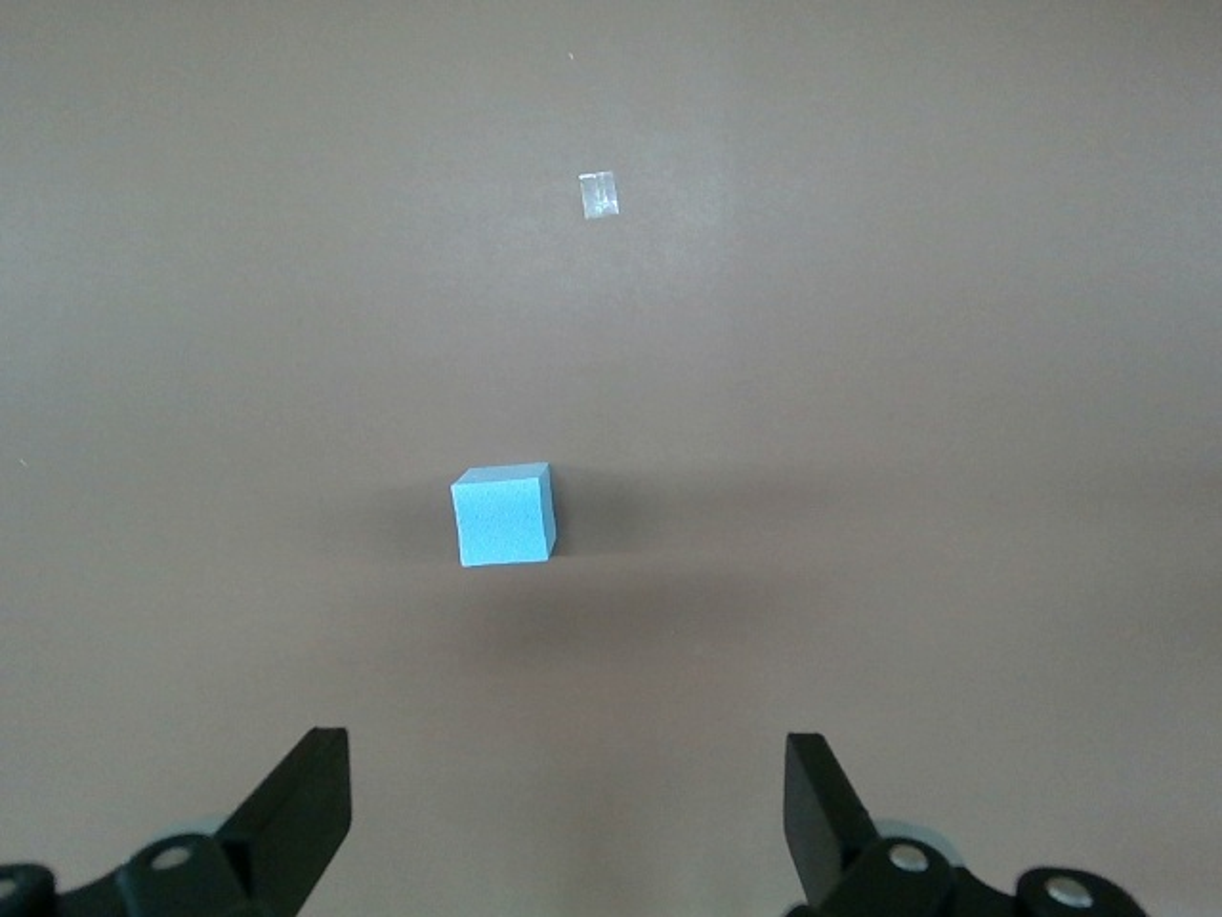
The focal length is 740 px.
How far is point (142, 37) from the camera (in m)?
0.49
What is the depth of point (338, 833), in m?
0.15
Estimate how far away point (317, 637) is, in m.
0.58
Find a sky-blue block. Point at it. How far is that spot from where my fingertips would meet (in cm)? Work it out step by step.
Where the fingertips would meet: at (570, 746), depth ≈ 16.4 cm
Sky-blue block: at (503, 505), depth ≈ 50.6 cm
Ahead = object depth - fingertip depth = 50.6 - 16.4 = 34.2 cm
Right of the fingertips ≈ -6.7 cm
Down from the fingertips ≈ -3.6 cm
Distance = sqrt(ahead^2 + right^2 + down^2) = sqrt(34.2^2 + (-6.7)^2 + (-3.6)^2) = 35.0 cm
